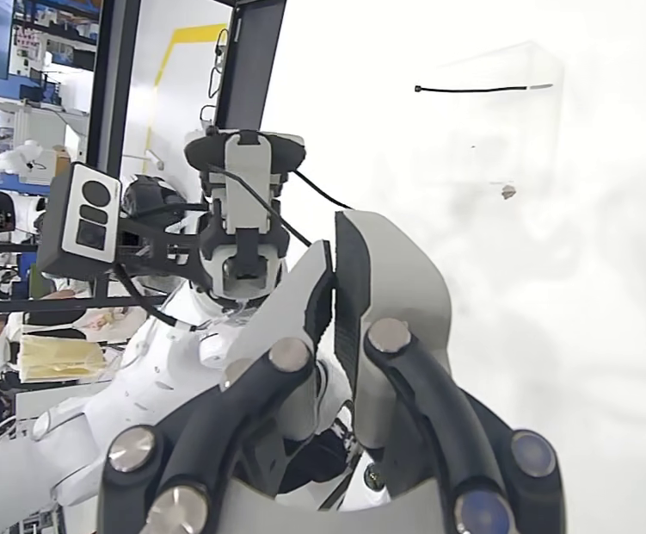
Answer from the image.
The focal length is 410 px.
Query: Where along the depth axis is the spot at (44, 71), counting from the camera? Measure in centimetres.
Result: The spot at (44, 71) lies at roughly 359.9 cm from the camera.
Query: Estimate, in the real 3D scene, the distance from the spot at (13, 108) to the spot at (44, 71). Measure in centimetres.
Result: distance from the spot at (13, 108) to the spot at (44, 71) is roughly 41.7 cm
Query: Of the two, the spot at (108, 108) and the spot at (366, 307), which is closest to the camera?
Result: Between the spot at (108, 108) and the spot at (366, 307), the one more in the foreground is the spot at (366, 307).
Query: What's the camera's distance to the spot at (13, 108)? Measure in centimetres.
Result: The distance between the camera and the spot at (13, 108) comes out to 357.2 cm.
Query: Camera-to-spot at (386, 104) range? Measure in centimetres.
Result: Looking through the camera, the spot at (386, 104) is about 40.8 cm away.
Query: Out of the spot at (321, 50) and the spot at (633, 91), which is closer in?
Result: In the comparison between the spot at (321, 50) and the spot at (633, 91), the closer to the camera is the spot at (633, 91).
